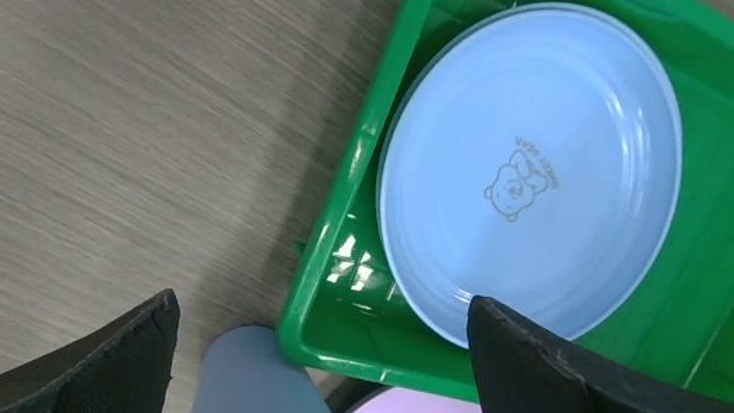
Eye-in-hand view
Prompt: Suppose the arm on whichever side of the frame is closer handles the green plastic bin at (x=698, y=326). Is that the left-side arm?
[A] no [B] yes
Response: A

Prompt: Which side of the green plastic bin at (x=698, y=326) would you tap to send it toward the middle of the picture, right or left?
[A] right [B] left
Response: A

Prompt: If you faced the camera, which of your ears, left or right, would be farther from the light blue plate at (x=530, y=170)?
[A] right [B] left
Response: A

